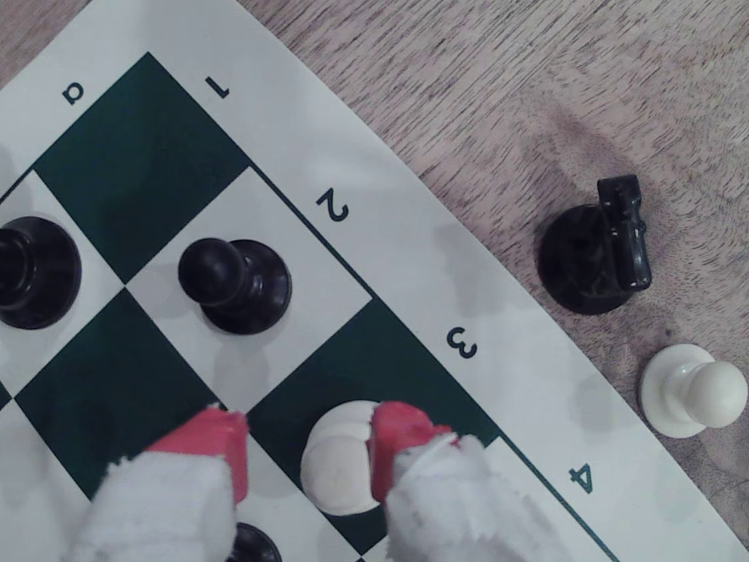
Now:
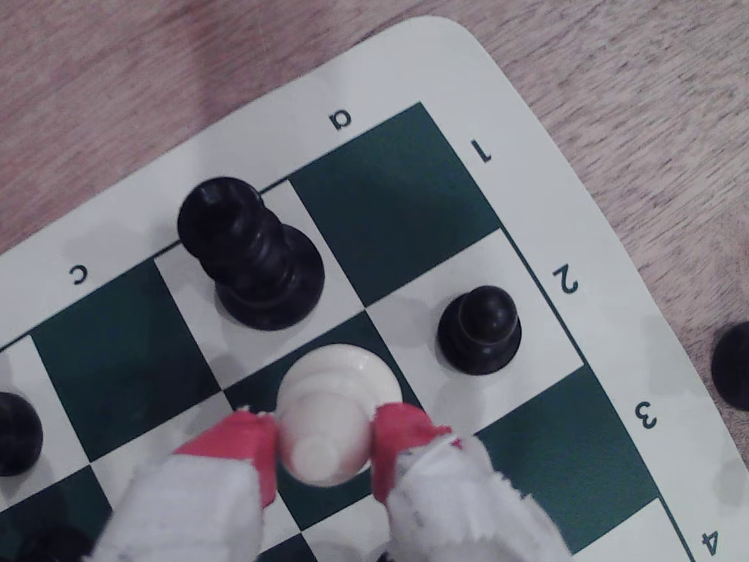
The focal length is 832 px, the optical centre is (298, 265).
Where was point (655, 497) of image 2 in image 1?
[496, 436]
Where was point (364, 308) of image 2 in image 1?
[124, 285]
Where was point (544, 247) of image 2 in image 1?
[301, 175]
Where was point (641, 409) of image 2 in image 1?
[454, 336]
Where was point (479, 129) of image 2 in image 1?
[213, 63]
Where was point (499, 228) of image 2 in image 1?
[248, 166]
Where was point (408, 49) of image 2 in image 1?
[132, 0]
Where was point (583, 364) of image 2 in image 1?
[371, 298]
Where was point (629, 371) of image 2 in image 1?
[430, 295]
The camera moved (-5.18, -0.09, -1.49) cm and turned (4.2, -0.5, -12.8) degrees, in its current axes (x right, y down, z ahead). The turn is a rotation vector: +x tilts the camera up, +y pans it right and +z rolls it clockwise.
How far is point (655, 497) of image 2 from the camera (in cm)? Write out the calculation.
In image 1: (496, 436)
Lens distortion: too large to triangulate
Depth by eye ~ 16.7 cm
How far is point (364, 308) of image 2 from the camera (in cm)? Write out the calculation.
In image 1: (124, 285)
Lens distortion: small
With the camera's turn undone = (124, 285) rotated by (-4.2, 0.5, 12.8) degrees = (124, 307)
Parallax in x = 124 - 364 = -240 px
Pixels from centre = 124 - 298 = -174 px
Depth = (focal length * move right - pixels from centre * move ahead) / parallax = (832 * (-5.18) - (-174) * (-1.49)) / (-240) = (-4309.76 - 259.26) / (-240) = -4569.02 / (-240) = 19.0 cm
